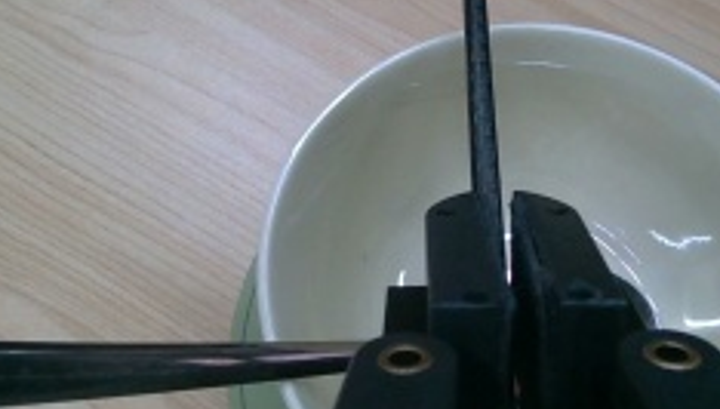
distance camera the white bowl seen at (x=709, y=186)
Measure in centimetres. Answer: It's 16 centimetres away.
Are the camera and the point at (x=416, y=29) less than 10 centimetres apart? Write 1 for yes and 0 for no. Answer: 0
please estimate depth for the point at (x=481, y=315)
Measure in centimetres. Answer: Roughly 8 centimetres.
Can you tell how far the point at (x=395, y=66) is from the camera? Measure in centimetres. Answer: 15 centimetres from the camera.
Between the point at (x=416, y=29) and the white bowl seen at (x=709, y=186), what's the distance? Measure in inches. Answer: Around 5 inches.
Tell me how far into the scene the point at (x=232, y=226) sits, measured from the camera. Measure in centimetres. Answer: Roughly 22 centimetres from the viewpoint.
